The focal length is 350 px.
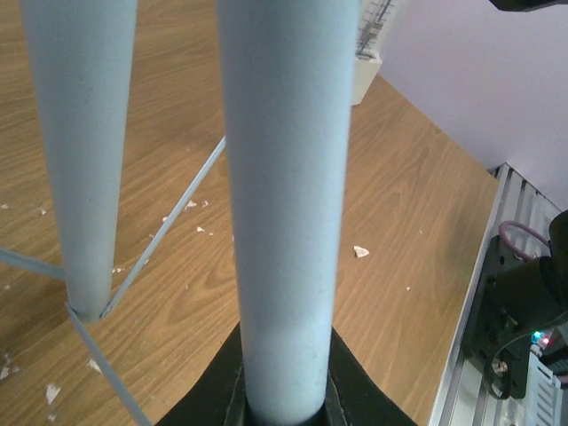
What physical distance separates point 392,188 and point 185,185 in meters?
0.25

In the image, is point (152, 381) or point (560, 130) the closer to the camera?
point (152, 381)

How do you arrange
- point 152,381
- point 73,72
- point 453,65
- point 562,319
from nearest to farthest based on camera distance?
point 73,72 < point 152,381 < point 562,319 < point 453,65

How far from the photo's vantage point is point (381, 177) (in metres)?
0.42

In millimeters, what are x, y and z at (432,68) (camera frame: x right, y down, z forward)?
(250, -247, 576)

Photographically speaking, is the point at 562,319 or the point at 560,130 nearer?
the point at 562,319

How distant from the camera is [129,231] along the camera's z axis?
25.2 cm

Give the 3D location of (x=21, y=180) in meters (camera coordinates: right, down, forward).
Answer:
(-0.180, -0.025, 0.237)

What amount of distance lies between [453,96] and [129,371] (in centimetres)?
61.1

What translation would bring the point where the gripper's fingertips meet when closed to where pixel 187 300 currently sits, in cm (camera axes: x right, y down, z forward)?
(-6.7, 2.5, 14.9)

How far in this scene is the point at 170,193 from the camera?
0.28 meters

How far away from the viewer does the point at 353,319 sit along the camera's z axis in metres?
0.30

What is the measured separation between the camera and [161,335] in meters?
0.23

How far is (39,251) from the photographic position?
219mm

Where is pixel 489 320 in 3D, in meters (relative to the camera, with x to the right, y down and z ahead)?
(0.212, 0.107, 0.354)

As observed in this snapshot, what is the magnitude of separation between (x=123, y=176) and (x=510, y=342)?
0.39 metres

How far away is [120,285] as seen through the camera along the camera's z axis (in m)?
0.23

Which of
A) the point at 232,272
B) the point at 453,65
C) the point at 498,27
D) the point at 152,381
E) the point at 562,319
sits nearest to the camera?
the point at 152,381

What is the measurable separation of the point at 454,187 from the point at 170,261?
40.4 cm

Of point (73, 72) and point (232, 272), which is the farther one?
point (232, 272)

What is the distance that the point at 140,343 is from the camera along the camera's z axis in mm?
217

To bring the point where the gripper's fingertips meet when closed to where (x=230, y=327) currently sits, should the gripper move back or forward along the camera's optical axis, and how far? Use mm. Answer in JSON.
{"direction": "forward", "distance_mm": 153}

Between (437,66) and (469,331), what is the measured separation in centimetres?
43.4

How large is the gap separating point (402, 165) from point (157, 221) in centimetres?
32.3

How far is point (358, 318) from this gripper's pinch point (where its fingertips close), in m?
0.22

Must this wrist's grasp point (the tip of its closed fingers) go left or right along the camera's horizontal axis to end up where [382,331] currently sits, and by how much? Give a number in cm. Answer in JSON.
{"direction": "right", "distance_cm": 8.6}

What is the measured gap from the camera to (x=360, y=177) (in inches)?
15.84
